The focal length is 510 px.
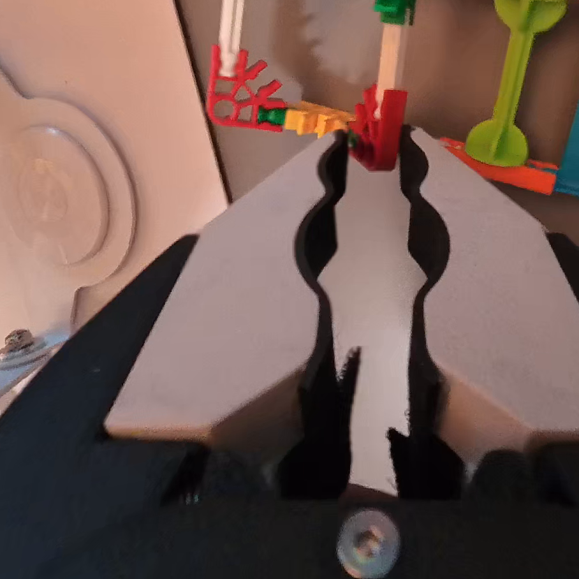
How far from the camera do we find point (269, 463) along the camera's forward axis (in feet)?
0.266

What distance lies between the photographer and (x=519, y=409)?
65mm

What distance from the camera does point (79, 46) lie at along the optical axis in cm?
21.2

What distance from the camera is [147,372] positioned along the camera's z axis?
0.078 metres

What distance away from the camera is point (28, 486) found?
0.225ft

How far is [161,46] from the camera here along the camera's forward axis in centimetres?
19.3

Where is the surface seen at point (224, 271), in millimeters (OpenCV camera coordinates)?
(-10, -4, 90)

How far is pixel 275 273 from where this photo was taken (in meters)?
0.089

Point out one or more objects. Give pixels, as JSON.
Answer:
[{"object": "yellow connector", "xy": [315, 119]}]

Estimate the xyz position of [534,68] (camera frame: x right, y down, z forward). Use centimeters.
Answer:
(7.3, -6.6, 13.5)

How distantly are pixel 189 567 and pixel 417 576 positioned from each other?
0.021 meters

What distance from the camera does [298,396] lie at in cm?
7.4
